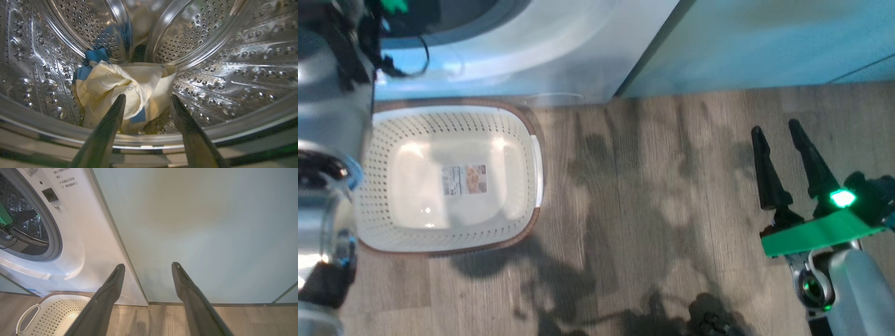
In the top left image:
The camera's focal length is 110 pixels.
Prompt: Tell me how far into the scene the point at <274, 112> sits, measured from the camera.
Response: Approximately 9.9 centimetres.

